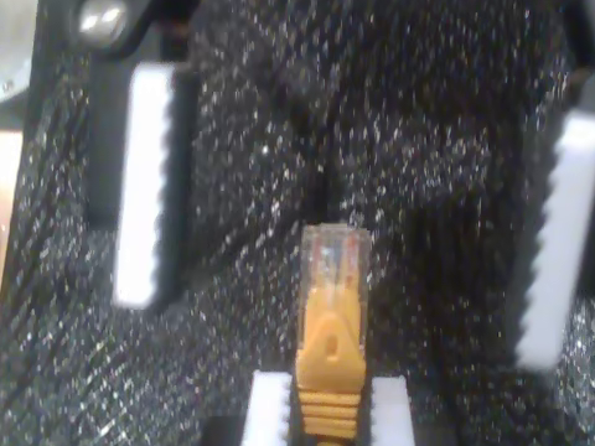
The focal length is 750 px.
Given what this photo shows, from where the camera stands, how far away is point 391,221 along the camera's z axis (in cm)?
39.4

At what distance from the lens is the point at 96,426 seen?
0.409 metres

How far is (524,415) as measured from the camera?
35.9 cm

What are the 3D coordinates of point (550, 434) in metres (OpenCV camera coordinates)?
(0.120, 0.101, 0.355)

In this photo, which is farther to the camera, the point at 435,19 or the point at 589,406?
the point at 435,19

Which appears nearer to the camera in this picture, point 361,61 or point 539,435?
point 539,435

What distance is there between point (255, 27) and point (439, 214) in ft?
0.491

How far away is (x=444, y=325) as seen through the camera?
0.376 m

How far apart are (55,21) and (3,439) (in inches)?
9.56

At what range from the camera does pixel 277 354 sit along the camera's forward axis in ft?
1.292

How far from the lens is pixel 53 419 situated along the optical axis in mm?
416

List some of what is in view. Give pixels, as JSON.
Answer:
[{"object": "plug", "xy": [334, 259]}]

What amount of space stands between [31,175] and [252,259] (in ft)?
0.474

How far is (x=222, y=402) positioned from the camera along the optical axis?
0.395m

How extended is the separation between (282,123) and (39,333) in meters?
0.178

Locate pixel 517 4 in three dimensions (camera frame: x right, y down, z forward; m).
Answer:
(0.116, -0.115, 0.396)

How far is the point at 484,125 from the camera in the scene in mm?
391
